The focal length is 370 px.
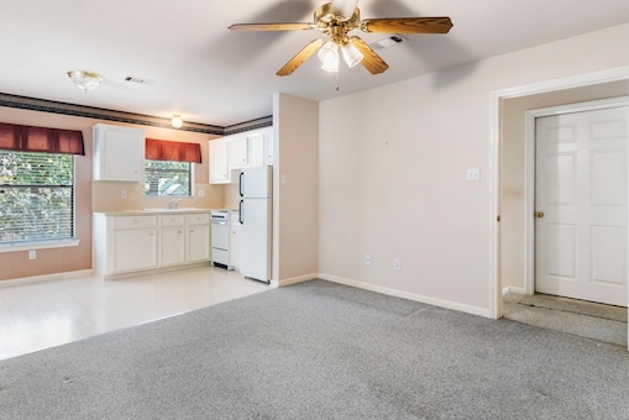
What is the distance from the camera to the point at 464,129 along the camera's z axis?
11.5 feet

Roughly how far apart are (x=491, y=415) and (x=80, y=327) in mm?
3097

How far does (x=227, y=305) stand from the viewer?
12.1 feet

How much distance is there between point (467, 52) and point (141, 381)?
137 inches

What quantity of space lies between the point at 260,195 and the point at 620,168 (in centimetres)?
383

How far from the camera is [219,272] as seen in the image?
210 inches

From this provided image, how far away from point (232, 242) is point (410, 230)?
2631 mm

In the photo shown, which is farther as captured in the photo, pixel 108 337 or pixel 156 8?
pixel 108 337

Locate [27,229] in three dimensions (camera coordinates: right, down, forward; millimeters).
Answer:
(-3637, 240, 4596)

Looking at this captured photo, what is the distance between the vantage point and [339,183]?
4.61 m

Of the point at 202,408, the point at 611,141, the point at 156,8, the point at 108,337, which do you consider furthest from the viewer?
the point at 611,141

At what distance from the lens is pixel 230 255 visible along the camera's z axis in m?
5.41

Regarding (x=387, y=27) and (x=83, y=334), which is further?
(x=83, y=334)

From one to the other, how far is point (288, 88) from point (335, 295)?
94.3 inches

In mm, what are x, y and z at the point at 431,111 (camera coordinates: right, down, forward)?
(1184, -997, 3740)

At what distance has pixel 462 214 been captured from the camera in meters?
3.55

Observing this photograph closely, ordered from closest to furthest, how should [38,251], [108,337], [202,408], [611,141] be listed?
[202,408], [108,337], [611,141], [38,251]

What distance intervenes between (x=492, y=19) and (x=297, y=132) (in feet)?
8.28

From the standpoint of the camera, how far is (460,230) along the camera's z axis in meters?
3.57

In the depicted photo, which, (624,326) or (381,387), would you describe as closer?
(381,387)

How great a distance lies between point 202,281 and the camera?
4.79 m

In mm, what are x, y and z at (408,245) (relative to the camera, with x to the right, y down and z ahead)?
(994, 371, 3971)

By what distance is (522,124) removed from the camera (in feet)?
13.6
